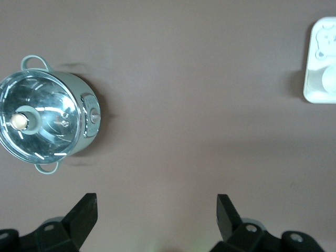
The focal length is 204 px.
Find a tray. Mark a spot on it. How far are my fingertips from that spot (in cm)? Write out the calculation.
Where the fingertips would meet: pixel (156, 205), depth ≈ 16.4 cm
Tray: pixel (317, 68), depth ≈ 55.6 cm
Ahead = object depth - fingertip depth = 55.6 - 16.4 = 39.2 cm
Right of the fingertips ≈ 41.9 cm
Down from the fingertips ≈ -22.8 cm
Total distance = √(ahead² + right² + down²) = √(39.2² + 41.9² + (-22.8)²) = 61.7 cm
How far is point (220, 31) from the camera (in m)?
0.563
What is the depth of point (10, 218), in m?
0.725
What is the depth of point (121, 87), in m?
0.613
